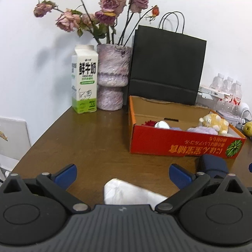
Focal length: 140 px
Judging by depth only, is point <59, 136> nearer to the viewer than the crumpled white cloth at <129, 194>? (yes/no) no
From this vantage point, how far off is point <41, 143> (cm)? 30.2
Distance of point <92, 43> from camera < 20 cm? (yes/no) no
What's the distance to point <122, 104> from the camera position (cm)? 56.7
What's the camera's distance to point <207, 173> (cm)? 23.8
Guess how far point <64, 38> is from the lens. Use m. 0.508
